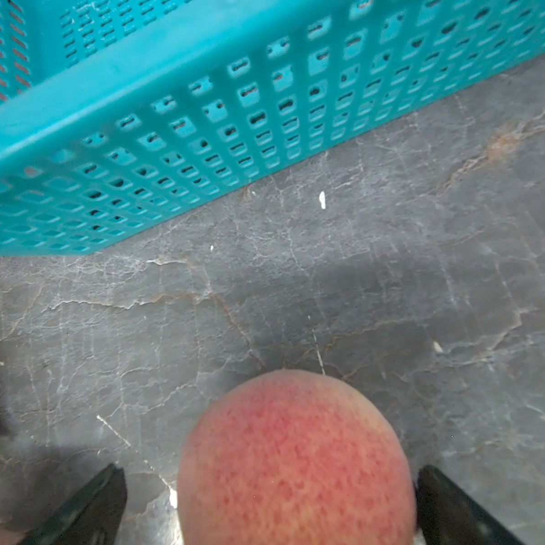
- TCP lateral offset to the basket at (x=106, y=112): Left 0.03 meters
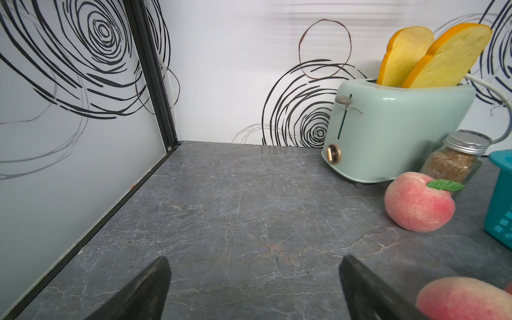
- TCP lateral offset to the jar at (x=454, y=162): Right 0.29 meters
